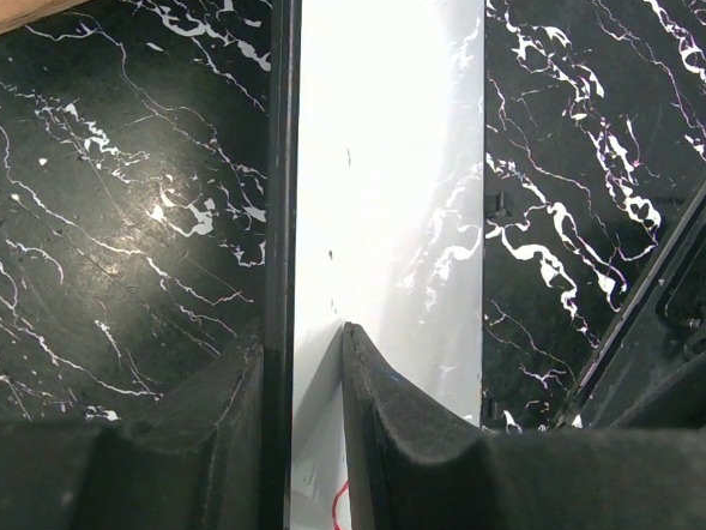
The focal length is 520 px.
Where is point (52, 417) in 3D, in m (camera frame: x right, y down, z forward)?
(-0.182, 0.092, 0.298)

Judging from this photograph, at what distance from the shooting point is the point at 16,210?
0.29 meters

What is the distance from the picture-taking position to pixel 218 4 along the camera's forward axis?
342 mm

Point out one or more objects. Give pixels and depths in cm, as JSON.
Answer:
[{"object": "board", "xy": [391, 158], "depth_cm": 17.0}]

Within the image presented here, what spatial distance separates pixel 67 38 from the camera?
30.7 cm

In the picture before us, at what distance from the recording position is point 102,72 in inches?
12.36

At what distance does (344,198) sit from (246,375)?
0.207ft

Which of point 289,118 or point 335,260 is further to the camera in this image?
point 335,260

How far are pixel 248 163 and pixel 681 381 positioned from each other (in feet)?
0.91

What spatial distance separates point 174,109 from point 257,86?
0.06 metres

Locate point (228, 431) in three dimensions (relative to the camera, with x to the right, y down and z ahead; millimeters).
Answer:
(-18, 24, 74)

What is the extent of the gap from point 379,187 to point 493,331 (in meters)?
0.28

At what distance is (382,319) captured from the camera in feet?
0.56

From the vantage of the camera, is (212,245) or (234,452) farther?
(212,245)

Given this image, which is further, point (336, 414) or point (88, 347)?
point (88, 347)

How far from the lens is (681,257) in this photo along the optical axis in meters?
0.48

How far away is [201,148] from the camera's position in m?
0.34

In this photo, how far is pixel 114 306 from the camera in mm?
313
